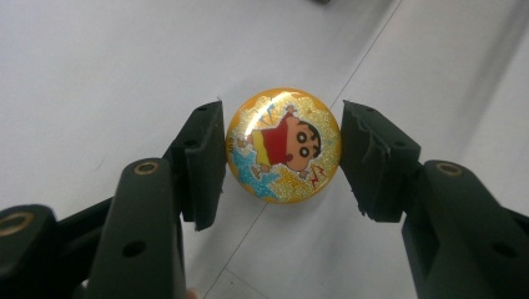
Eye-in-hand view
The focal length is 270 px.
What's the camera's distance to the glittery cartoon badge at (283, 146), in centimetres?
roughly 9.2 cm

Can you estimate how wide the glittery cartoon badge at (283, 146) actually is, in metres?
roughly 0.040 m

